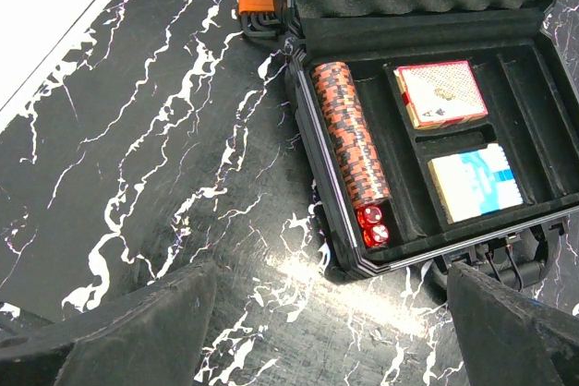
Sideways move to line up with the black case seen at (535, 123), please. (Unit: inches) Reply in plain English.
Should be 9.4 inches to the right.
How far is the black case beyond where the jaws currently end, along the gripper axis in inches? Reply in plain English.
I'd say 12.3 inches.
